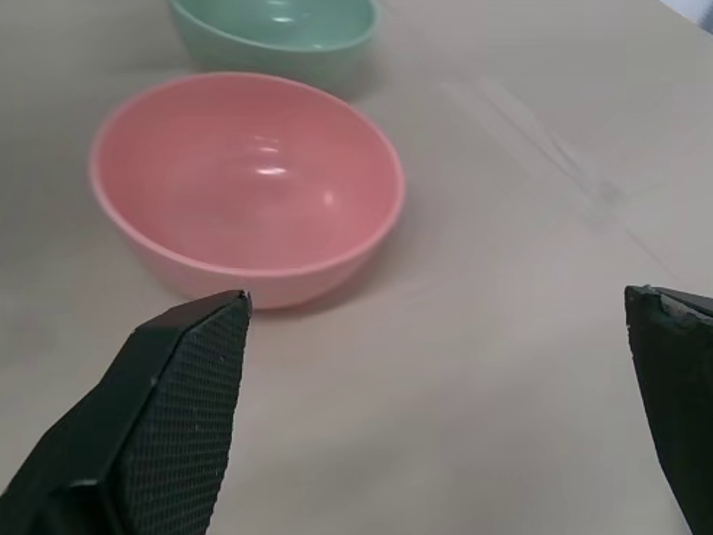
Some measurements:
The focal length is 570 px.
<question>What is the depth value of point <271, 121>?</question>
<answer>Around 31.1 centimeters.</answer>
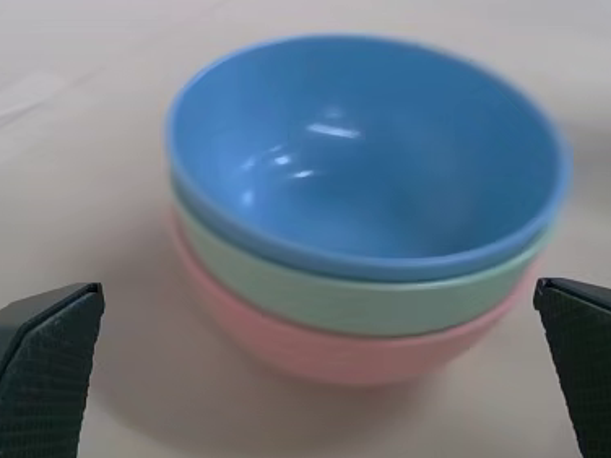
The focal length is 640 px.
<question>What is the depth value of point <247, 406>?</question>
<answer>Around 22.2 centimeters.</answer>
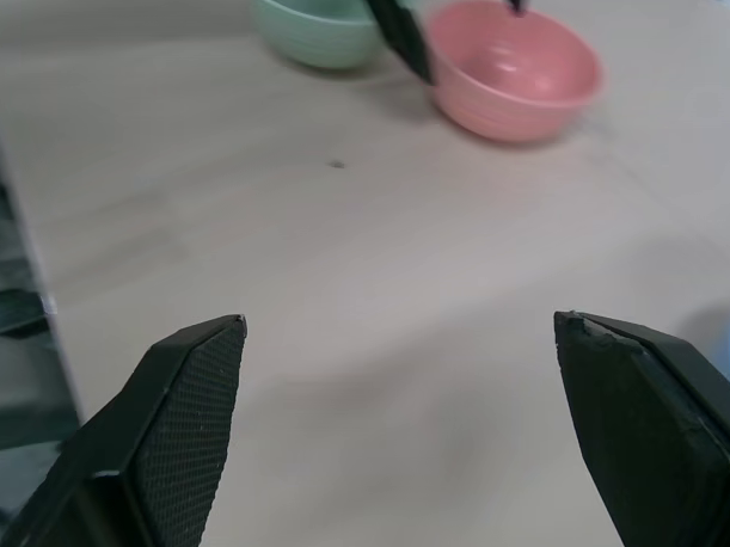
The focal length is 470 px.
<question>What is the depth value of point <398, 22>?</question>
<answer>Around 26.7 centimeters.</answer>
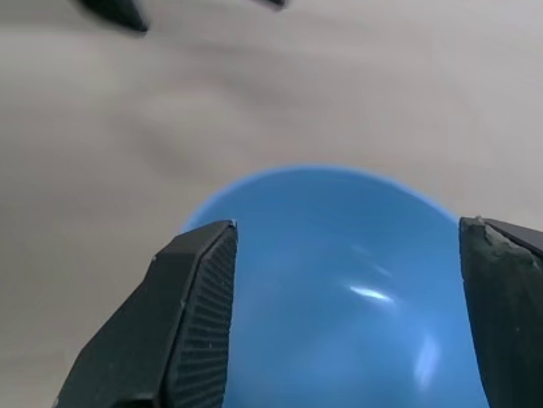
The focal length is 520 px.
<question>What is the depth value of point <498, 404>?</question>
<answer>Around 7.9 centimeters.</answer>
